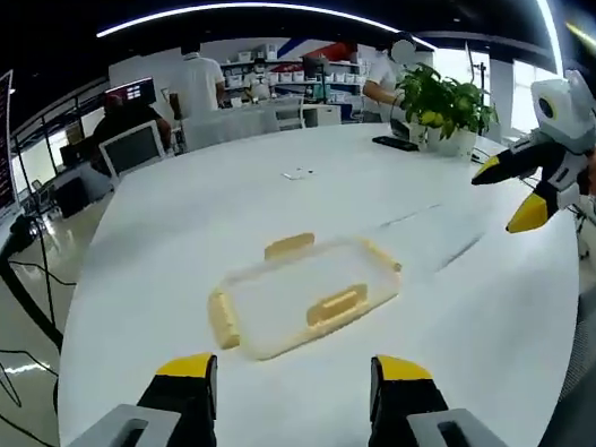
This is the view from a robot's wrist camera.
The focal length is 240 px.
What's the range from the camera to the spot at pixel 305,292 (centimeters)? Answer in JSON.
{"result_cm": 23.4}
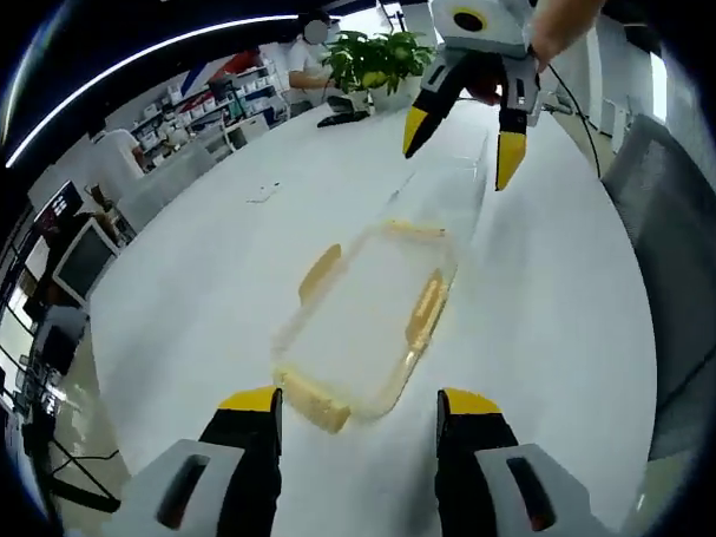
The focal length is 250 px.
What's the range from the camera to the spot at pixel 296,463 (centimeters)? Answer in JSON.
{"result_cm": 13.0}
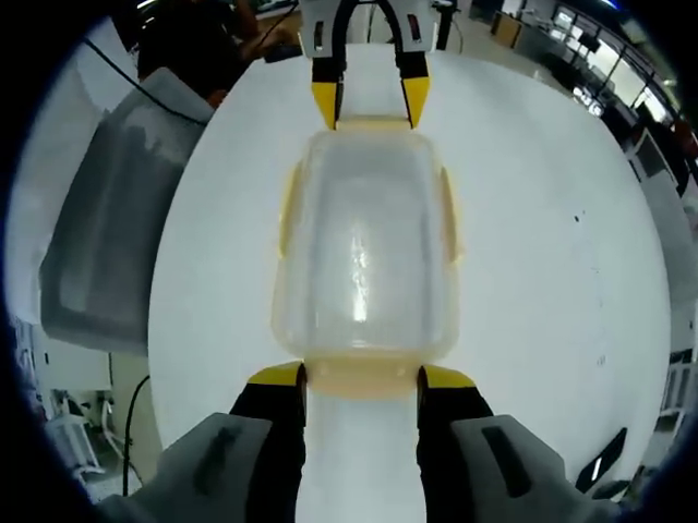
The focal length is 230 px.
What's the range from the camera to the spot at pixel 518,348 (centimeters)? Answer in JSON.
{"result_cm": 17.8}
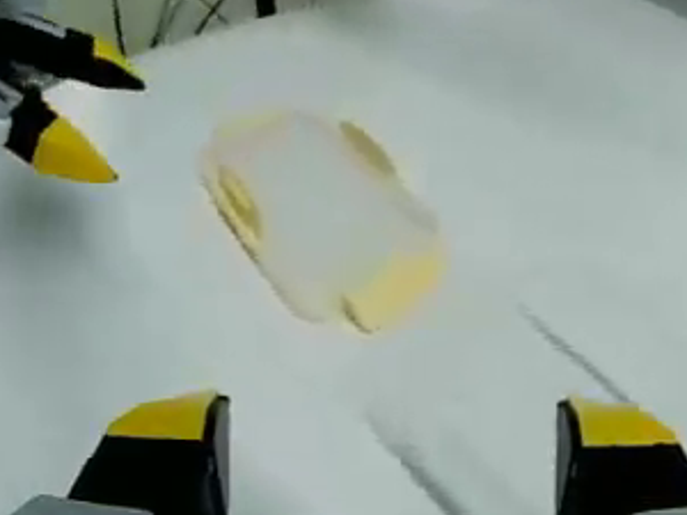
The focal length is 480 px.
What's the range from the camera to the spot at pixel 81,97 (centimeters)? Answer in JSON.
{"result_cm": 41.5}
